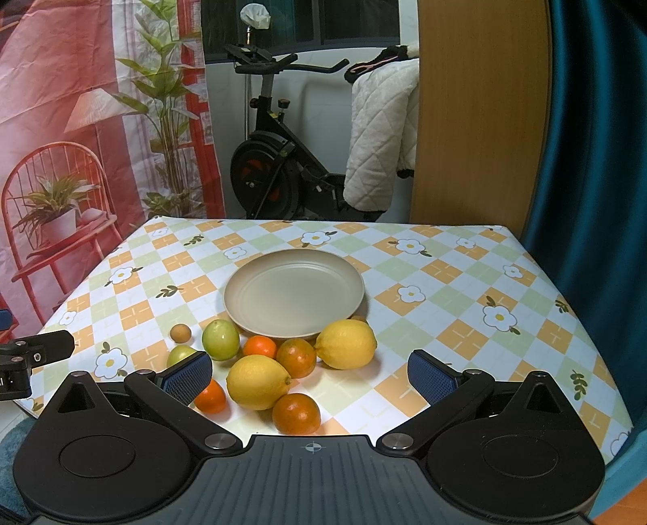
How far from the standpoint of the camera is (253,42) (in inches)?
53.13

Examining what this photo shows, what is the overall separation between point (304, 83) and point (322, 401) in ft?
5.074

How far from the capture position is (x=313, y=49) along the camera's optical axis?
48.02 inches

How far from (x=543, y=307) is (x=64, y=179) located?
1.283 metres

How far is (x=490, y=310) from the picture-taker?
0.386 metres

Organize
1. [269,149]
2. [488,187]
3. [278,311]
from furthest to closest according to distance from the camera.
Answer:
1. [269,149]
2. [488,187]
3. [278,311]

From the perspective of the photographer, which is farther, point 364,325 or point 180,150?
point 180,150

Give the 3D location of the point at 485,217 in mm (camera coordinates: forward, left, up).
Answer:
(645, -433, 162)

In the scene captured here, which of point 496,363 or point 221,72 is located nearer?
point 496,363

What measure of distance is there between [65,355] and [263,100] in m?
1.369

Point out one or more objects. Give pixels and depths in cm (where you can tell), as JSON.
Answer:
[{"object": "flowered tablecloth", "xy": [445, 291], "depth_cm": 43.0}, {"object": "blue curtain", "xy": [598, 161]}, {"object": "wooden panel", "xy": [481, 120], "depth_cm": 52.5}, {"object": "beige plate", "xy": [293, 297], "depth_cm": 43.3}, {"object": "white quilt", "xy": [380, 133], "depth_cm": 80.3}, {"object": "exercise bike", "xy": [275, 161], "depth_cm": 130.6}]

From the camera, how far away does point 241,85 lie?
1.452 meters

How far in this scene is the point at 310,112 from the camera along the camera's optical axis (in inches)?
55.52

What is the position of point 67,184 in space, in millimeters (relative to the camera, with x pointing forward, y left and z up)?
(717, 804, 325)

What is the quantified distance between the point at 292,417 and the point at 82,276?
1.038m

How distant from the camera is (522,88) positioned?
42.1 centimetres

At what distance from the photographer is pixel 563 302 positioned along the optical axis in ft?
1.262

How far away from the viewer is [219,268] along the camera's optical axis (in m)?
0.514
